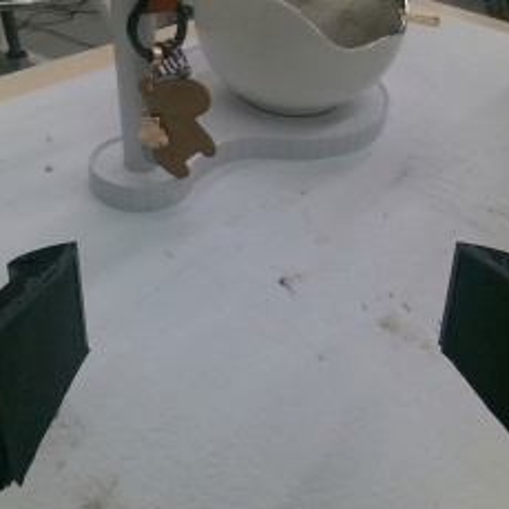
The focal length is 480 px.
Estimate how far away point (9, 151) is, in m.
0.29
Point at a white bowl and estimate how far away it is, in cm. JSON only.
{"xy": [284, 63], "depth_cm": 27.5}
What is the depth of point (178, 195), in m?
0.27
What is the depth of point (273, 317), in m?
0.22
